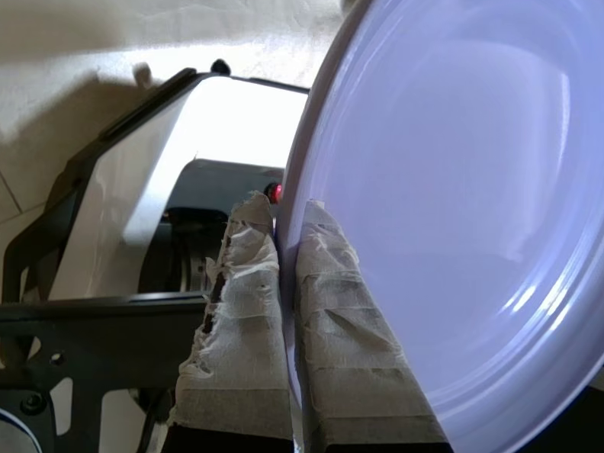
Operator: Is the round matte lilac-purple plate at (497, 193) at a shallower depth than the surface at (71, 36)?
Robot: Yes
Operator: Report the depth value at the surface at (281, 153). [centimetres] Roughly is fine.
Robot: Around 57 cm
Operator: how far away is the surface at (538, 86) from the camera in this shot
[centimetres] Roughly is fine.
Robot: Around 18 cm
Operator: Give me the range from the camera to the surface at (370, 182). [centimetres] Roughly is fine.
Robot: Around 16 cm
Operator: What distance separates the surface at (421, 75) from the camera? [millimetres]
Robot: Around 156 mm
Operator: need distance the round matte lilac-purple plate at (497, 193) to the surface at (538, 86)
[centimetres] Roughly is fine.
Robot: Around 4 cm
